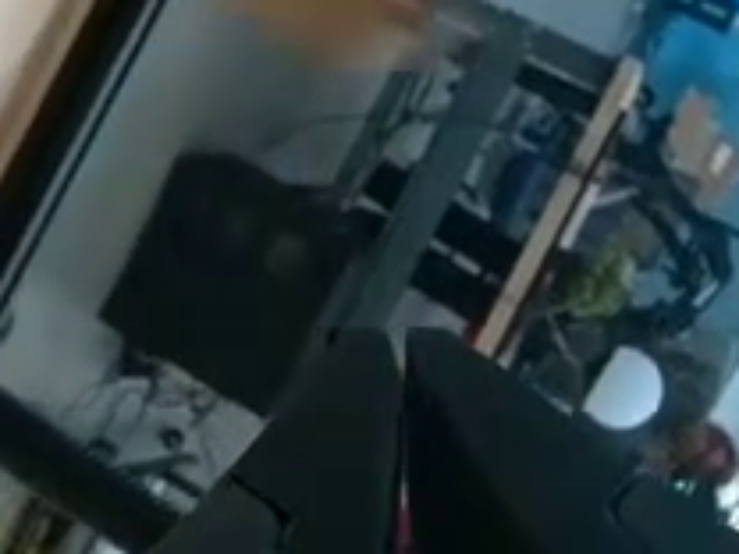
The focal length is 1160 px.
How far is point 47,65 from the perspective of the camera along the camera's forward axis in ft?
1.37

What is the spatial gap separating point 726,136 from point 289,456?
384.3 centimetres

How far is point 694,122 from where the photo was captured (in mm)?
3733

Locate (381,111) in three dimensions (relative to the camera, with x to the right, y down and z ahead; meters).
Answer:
(0.029, -0.431, 2.990)

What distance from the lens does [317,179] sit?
113.97 inches

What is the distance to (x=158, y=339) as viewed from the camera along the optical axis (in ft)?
8.42

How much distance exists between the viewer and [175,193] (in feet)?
8.55

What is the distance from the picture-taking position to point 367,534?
2.68 inches

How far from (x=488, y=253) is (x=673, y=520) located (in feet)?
8.85

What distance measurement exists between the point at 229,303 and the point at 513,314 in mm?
664

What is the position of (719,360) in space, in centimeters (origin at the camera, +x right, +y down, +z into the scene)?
(111.3, 26.0, 378.4)

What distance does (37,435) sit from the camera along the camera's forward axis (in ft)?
1.16

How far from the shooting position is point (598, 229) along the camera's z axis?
118.58 inches

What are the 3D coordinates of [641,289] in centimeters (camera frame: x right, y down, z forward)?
(70.9, 2.8, 308.8)

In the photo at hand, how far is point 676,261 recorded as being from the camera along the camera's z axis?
3.19 metres
